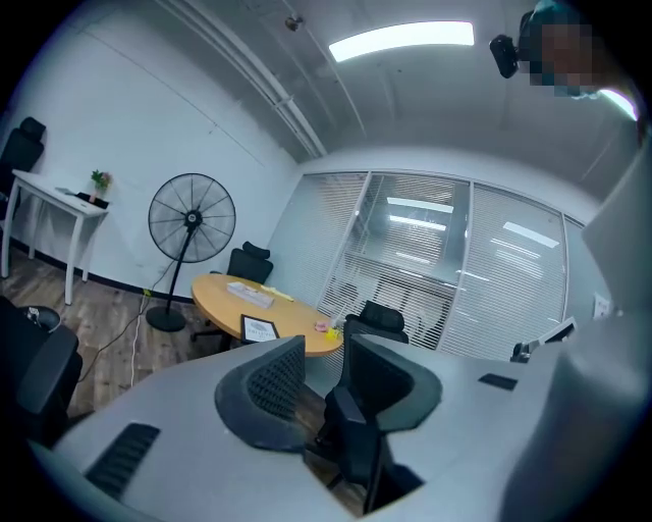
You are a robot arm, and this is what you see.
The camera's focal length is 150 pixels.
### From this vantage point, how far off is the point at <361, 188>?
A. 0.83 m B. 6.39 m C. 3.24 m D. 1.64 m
D.

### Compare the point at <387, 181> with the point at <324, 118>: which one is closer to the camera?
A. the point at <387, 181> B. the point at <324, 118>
A.

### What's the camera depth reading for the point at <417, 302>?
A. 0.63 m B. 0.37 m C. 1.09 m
C.

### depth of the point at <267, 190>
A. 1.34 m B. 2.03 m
B.

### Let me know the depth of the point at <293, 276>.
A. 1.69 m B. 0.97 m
A.

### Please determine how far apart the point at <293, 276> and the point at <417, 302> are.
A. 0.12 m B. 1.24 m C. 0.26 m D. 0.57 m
B.

